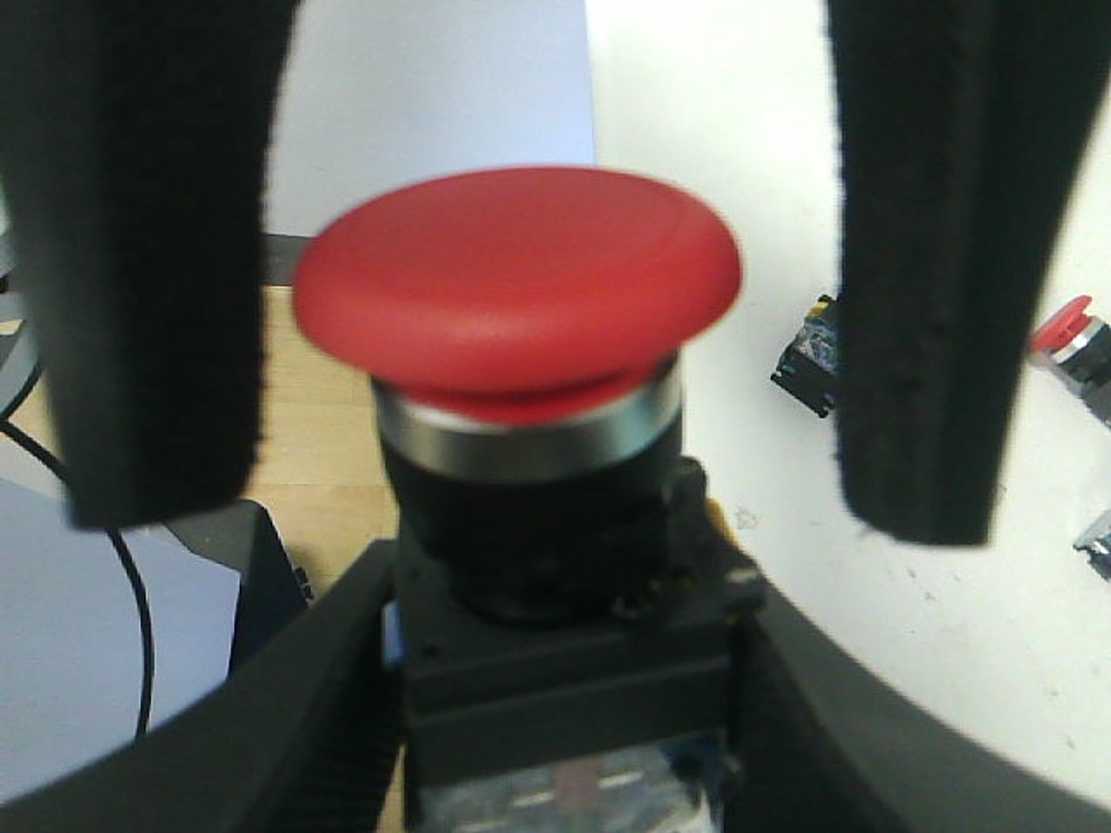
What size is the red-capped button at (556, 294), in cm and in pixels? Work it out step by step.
Physical size ≈ 3.9 cm
Opposite edges: (295, 294), (735, 294)
Apparent size = 735 - 295 = 440 px
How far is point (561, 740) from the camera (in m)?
0.086
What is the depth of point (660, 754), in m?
0.084
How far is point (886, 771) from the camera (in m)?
0.065
